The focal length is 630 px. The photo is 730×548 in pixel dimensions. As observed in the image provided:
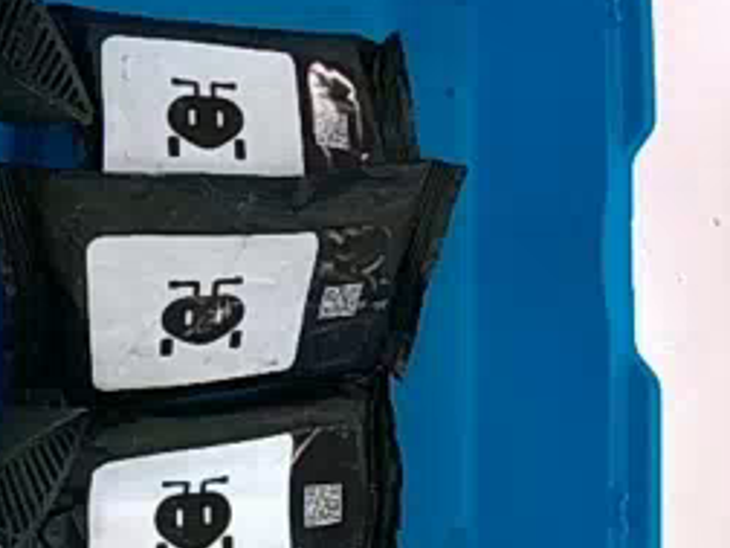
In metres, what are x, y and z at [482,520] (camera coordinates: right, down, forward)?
(0.048, 0.103, 0.271)

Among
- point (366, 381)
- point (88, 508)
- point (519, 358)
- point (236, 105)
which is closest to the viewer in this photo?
point (88, 508)

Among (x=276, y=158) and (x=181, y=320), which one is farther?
(x=276, y=158)

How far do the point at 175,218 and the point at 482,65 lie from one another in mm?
170

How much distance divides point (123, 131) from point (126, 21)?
3.7cm

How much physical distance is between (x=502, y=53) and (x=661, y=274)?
0.143m

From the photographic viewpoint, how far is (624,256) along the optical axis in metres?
0.239

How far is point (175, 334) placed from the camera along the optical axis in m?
0.183

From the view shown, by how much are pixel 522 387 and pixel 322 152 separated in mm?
126

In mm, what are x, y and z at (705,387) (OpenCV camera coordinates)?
(174, 58, 343)

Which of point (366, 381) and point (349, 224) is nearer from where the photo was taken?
point (349, 224)

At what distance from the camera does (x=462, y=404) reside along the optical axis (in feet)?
0.900

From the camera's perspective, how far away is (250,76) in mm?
203

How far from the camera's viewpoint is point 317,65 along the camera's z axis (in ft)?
0.709

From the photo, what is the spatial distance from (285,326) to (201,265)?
3.6 cm

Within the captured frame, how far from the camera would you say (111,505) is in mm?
180

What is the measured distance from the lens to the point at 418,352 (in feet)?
0.868

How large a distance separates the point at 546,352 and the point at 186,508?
0.147 m

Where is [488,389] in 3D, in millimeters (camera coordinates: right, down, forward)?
(51, 49, 273)

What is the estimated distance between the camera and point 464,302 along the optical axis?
0.909 feet

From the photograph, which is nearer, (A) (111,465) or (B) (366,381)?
(A) (111,465)

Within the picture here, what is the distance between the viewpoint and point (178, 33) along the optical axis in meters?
0.194

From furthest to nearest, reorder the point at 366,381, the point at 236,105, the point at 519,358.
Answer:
the point at 519,358, the point at 366,381, the point at 236,105
